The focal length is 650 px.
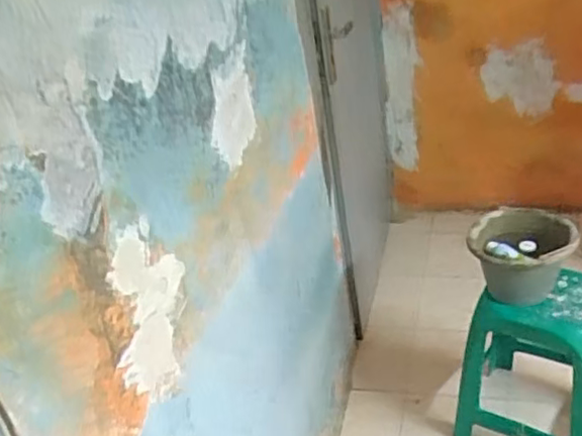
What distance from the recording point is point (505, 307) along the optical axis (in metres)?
1.576

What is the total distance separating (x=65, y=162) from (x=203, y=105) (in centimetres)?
38.2

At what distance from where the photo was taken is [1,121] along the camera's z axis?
65.7 cm

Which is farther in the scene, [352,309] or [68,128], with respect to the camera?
[352,309]

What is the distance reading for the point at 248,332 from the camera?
1283 mm

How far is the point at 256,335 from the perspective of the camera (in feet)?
4.379

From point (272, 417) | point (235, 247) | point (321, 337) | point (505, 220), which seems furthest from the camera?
point (321, 337)

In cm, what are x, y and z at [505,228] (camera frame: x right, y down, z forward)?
(54.3, 2.7, 160.9)

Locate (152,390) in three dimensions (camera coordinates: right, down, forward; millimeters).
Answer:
(-190, 238, 922)

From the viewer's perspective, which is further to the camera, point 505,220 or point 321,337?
point 321,337

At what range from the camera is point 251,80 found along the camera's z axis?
1314mm

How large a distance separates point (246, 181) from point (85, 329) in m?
0.544

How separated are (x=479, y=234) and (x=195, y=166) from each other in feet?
2.662

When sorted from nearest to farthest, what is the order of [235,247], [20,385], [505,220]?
[20,385] → [235,247] → [505,220]

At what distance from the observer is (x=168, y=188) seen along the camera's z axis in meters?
0.979

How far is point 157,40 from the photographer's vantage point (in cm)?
96.0

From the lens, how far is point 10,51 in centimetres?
67.2

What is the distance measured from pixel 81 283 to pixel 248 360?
56.9 centimetres

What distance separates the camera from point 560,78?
7.908 feet

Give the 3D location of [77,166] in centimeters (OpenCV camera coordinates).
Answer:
(-23.7, -5.8, 76.4)

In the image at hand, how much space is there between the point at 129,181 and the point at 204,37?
0.344 meters

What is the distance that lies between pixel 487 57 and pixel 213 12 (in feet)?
5.132

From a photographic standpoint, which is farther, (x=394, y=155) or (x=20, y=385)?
(x=394, y=155)
